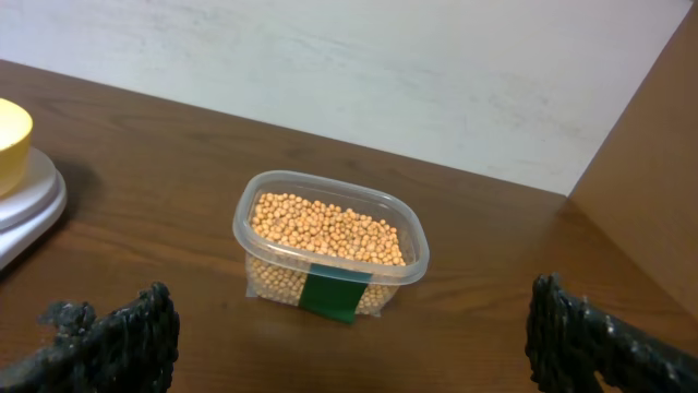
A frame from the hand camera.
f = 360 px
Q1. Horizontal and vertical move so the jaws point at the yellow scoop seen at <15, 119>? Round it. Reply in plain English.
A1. To aim the arm at the yellow scoop seen at <15, 119>, jog it 26cm left and 1cm up.

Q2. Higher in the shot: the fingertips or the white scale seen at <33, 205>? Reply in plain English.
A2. In the shot, the white scale seen at <33, 205> appears higher than the fingertips.

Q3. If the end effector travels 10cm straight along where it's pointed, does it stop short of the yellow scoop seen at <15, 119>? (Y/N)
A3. Y

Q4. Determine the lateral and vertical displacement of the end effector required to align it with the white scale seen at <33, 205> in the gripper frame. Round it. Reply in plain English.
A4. In the gripper frame, pointing the fingers straight at the white scale seen at <33, 205> calls for a shift of 23cm left and 4cm down.

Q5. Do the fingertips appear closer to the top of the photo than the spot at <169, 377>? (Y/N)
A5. Y.

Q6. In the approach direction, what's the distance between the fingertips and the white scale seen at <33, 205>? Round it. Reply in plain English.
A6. The fingertips would come level with the white scale seen at <33, 205> after a forward move of 16cm.

